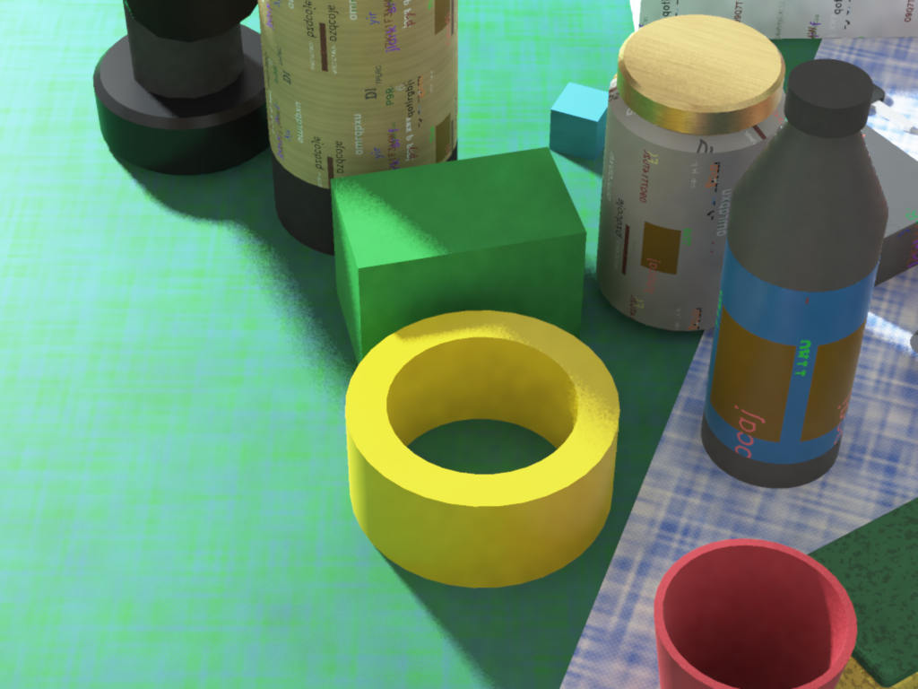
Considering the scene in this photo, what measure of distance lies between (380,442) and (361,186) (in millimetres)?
136

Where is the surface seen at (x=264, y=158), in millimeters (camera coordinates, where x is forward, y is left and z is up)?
(919, 96, 92)

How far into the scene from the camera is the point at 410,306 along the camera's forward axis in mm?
780

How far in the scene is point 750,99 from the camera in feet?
2.443

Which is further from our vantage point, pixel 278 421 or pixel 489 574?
pixel 278 421

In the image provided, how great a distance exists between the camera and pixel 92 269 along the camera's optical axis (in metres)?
0.858

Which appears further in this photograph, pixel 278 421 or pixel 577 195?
pixel 577 195

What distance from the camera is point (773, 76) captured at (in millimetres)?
756

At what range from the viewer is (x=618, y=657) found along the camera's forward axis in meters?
0.698

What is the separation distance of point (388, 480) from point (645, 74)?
20.0cm

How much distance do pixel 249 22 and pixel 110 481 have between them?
0.336 meters

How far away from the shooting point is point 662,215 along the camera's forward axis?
0.778 meters

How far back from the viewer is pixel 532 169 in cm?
80.7

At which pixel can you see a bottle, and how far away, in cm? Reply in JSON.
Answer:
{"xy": [796, 285], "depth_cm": 68.4}

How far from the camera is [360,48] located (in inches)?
30.81

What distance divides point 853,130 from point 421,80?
0.725 ft

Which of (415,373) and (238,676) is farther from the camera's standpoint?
(415,373)

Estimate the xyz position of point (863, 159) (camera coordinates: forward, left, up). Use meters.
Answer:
(0.669, -0.146, 0.067)
